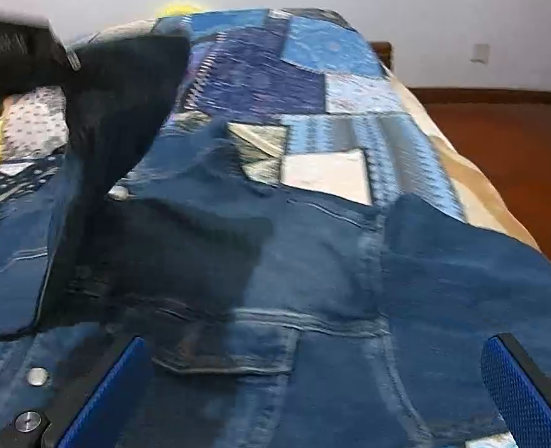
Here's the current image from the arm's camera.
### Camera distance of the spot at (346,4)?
The depth is 51.2 inches.

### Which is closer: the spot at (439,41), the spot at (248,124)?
The spot at (248,124) is closest.

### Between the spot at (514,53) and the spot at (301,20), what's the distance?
That's roughly 49.1 inches.

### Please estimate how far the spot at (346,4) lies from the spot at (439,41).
roughly 16.6 inches

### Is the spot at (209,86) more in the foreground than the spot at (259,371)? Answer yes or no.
No.

